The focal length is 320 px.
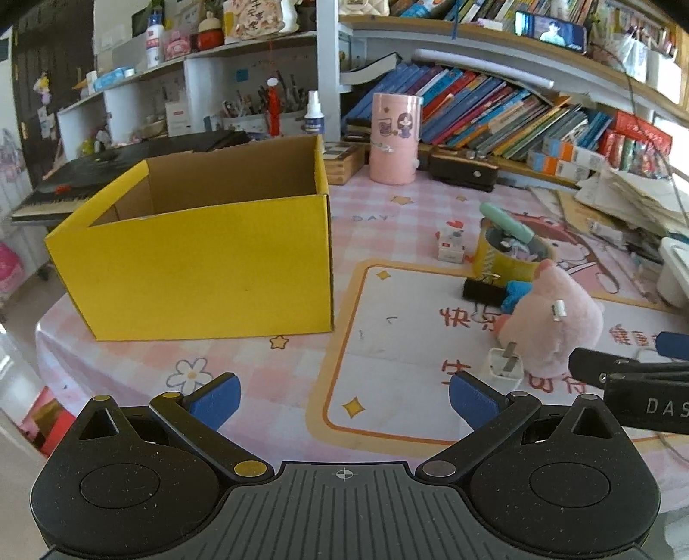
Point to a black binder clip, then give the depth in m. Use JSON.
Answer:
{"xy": [482, 291], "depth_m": 0.284}

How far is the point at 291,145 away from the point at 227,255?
20.8cm

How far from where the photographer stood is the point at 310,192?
0.381 meters

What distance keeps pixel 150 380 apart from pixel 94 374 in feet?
0.233

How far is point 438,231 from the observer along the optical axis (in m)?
0.397

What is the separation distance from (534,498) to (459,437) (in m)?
0.155

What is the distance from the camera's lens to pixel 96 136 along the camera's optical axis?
844 mm

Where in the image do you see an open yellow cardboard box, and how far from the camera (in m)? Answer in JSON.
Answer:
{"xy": [203, 267], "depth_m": 0.206}

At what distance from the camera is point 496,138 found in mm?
596

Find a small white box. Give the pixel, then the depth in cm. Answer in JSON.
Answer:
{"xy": [450, 246], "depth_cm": 34.0}

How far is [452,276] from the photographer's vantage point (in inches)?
12.64

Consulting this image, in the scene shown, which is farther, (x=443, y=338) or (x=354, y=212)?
(x=354, y=212)

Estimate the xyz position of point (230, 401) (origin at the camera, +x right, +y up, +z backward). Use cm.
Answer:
(-4.9, -4.4, -12.4)

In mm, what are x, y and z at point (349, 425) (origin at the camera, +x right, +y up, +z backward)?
(2, -83, -196)

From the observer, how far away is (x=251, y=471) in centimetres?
5.9

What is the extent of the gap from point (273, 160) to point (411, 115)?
253 mm

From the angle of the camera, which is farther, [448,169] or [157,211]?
[448,169]

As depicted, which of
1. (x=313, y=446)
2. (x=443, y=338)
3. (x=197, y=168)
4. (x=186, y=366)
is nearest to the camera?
(x=313, y=446)

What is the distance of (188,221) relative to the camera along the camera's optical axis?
0.183 metres

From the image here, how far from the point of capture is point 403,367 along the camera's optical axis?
0.233 m
